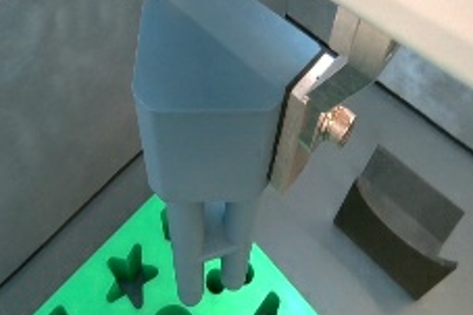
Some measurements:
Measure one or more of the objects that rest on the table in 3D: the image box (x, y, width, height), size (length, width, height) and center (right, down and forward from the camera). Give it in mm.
1. black curved block: [335, 148, 128, 150]; [117, 110, 66]; [208, 59, 428] mm

